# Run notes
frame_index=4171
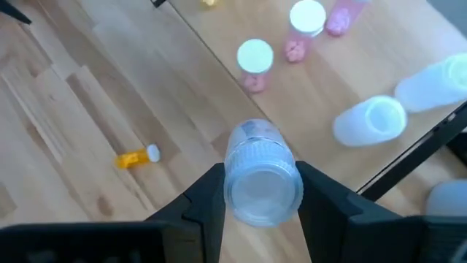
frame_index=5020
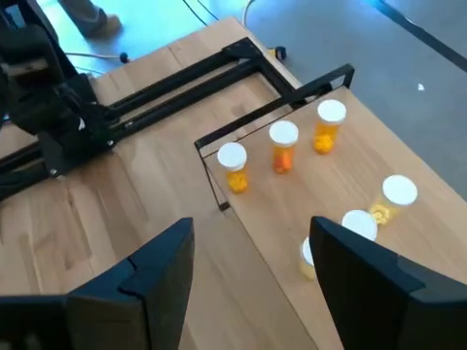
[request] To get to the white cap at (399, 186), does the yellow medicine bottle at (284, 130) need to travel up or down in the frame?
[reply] down
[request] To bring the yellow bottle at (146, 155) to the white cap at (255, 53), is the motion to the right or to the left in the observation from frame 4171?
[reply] right
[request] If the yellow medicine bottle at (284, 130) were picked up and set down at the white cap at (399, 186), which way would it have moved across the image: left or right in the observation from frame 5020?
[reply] right
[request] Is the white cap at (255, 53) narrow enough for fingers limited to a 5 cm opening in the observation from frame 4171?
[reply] yep
